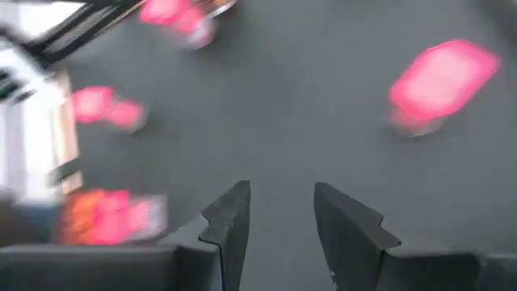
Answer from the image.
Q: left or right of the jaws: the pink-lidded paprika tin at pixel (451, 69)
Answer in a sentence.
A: The lateral correction needed for the pink-lidded paprika tin at pixel (451, 69) is to the right.
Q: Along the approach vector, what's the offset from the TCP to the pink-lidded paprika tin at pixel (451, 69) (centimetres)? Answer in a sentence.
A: The approach-axis offset between the TCP and the pink-lidded paprika tin at pixel (451, 69) is 15.2 centimetres.
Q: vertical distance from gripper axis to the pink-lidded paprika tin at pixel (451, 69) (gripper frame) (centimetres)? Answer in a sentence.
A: On the wrist cam picture, the pink-lidded paprika tin at pixel (451, 69) is away from where the fingers aim, vertically, by 3.8 centimetres up.
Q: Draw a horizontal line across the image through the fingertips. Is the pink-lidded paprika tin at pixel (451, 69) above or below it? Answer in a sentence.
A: In the image, the pink-lidded paprika tin at pixel (451, 69) is above the fingertips.
